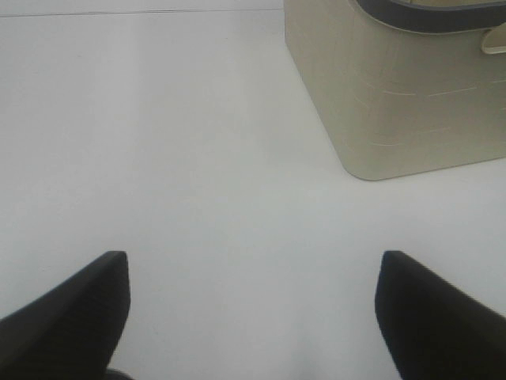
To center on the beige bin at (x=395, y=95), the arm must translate right.
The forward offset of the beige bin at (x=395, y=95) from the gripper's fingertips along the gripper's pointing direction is 239 millimeters.
